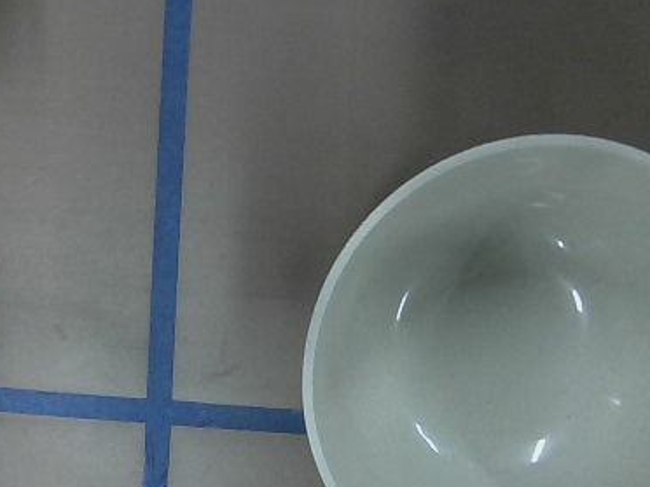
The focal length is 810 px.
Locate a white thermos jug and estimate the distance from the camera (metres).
No white thermos jug in this image.

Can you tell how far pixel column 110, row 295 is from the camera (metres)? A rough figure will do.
0.27 m.

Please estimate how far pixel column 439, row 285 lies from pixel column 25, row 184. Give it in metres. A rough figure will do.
0.14 m.

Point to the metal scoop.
Not in view.

